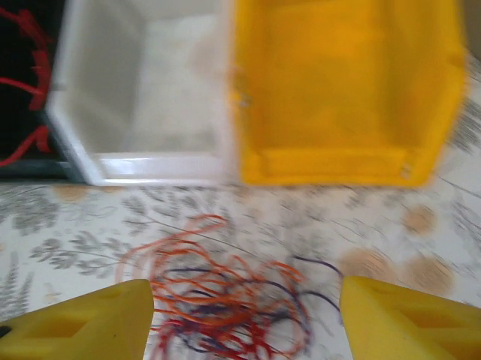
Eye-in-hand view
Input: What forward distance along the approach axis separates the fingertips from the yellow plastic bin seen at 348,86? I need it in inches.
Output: Projected onto the approach axis, the distance from the fingertips to the yellow plastic bin seen at 348,86 comes to 6.8 inches.
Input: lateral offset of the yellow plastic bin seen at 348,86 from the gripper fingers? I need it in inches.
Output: Centering the tool tip on the yellow plastic bin seen at 348,86 calls for a sideways translation of 3.3 inches right.
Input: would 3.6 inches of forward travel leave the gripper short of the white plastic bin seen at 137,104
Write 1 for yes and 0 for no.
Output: 1
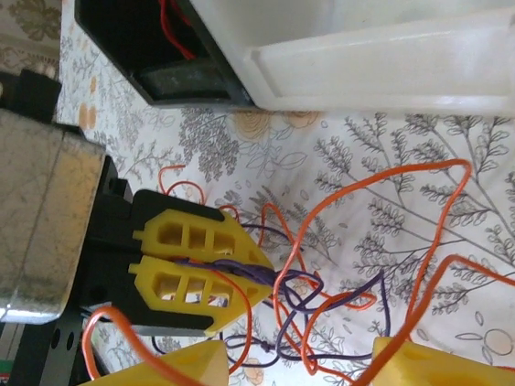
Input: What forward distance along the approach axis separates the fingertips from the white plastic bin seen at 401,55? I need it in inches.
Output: Projected onto the approach axis, the distance from the fingertips to the white plastic bin comes to 1.7 inches.
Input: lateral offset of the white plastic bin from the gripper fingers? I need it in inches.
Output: Centering the tool tip on the white plastic bin calls for a sideways translation of 1.2 inches right.
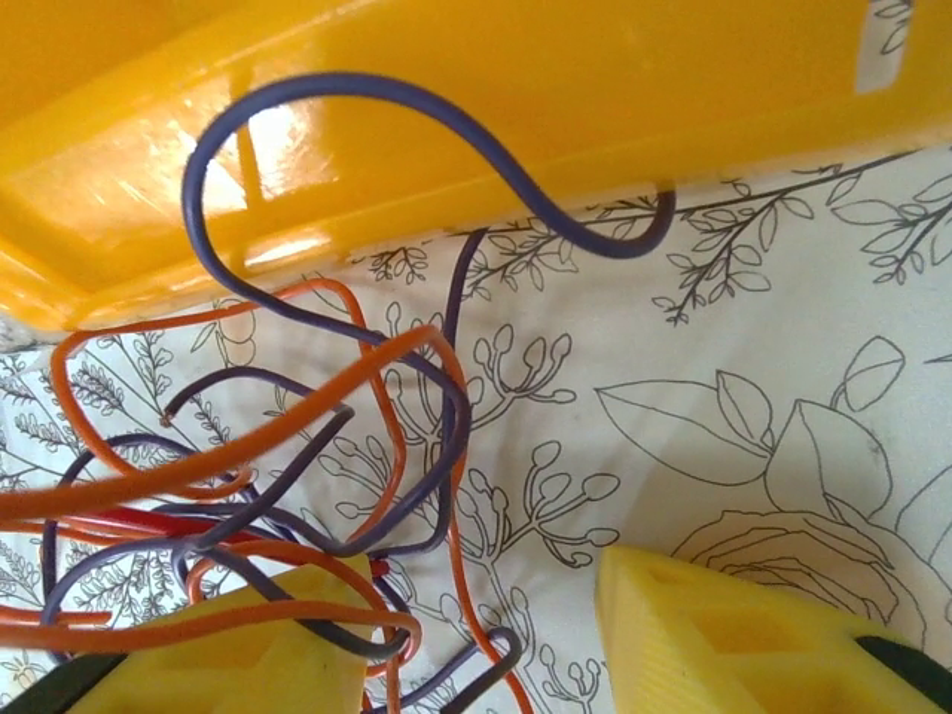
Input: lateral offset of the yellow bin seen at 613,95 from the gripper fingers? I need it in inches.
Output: Centering the tool tip on the yellow bin seen at 613,95 calls for a sideways translation of 0.4 inches right.
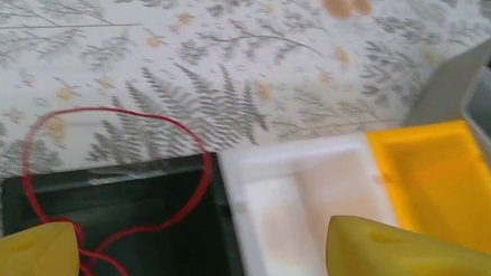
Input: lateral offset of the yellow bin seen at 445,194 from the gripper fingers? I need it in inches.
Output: Centering the tool tip on the yellow bin seen at 445,194 calls for a sideways translation of 8.4 inches right.
